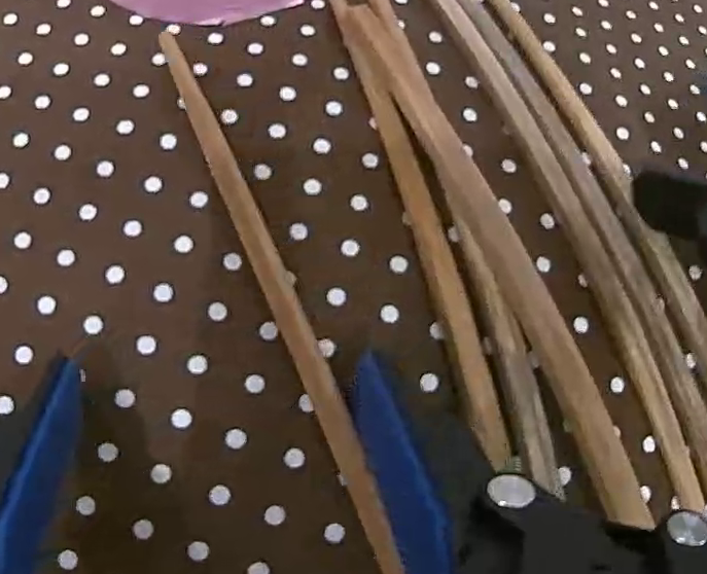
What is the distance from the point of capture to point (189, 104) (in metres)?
0.138

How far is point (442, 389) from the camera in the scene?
0.129 metres

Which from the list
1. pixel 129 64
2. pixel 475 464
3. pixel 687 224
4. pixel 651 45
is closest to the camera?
pixel 475 464

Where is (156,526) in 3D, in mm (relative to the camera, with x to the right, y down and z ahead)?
(-34, 45, 108)

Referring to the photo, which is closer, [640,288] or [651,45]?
[640,288]

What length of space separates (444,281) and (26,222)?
9.1 cm

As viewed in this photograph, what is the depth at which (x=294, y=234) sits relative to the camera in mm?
135

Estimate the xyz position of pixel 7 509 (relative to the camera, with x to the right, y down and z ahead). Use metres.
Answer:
(-0.044, 0.031, 0.072)

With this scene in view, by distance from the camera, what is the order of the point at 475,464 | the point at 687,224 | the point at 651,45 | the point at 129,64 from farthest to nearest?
the point at 651,45
the point at 129,64
the point at 687,224
the point at 475,464

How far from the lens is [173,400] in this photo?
117 mm

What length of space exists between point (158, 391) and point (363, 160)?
0.225 ft

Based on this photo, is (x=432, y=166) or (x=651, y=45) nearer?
(x=432, y=166)

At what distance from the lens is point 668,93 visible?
0.569 ft

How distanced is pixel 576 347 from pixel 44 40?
0.149m

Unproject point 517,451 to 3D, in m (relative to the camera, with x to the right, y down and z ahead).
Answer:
(0.035, 0.035, 0.128)

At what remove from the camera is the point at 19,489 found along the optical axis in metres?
0.076

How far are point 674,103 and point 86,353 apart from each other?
6.95 inches

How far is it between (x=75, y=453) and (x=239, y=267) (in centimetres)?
5.0

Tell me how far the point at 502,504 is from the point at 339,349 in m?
0.050

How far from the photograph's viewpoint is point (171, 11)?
145 mm

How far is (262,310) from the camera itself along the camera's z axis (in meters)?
0.127

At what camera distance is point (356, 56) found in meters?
0.152

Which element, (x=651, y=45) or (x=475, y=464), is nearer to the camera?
(x=475, y=464)
